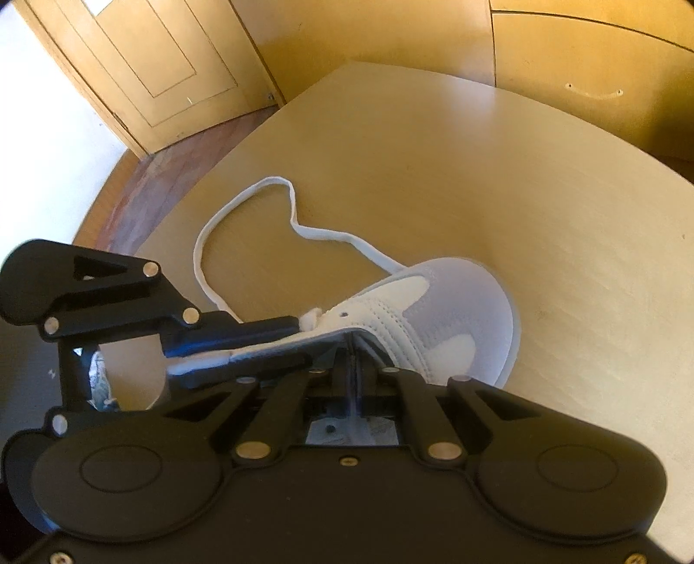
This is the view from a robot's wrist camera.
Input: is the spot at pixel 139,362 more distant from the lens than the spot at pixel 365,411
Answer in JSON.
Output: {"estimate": true}
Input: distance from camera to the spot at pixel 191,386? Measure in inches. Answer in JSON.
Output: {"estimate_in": 4.3}
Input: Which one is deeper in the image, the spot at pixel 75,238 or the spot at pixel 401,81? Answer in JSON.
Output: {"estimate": "spot at pixel 75,238"}
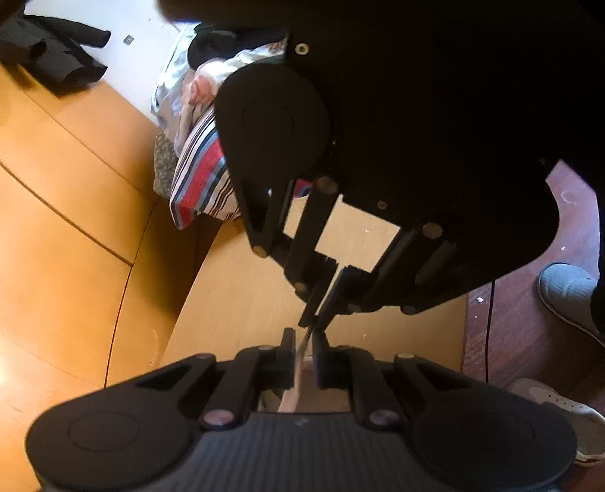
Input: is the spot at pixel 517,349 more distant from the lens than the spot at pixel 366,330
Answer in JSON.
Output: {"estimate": true}
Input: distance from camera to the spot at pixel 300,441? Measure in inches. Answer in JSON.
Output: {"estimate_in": 2.0}
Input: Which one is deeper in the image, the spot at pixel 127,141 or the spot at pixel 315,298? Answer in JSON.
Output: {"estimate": "spot at pixel 127,141"}
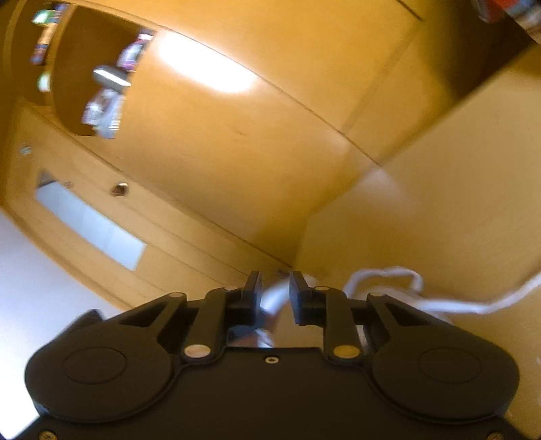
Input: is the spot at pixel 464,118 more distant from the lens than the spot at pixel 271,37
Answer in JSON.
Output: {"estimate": false}
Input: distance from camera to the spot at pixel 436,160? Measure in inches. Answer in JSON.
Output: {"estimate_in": 11.4}
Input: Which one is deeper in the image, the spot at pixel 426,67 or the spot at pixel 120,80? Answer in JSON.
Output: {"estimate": "spot at pixel 120,80"}
